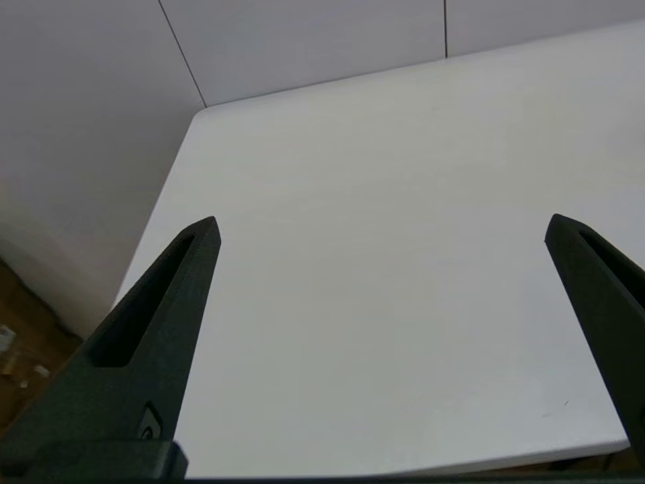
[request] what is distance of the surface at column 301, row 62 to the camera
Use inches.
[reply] ~27.2 inches
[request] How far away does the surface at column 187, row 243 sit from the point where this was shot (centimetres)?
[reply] ~11.3 centimetres
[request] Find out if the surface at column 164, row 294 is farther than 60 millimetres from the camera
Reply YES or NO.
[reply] YES
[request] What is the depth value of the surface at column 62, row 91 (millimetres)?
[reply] ~727 millimetres
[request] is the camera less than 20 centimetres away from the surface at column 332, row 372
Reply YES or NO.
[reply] NO
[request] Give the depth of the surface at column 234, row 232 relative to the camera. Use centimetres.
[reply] ~47.6 centimetres
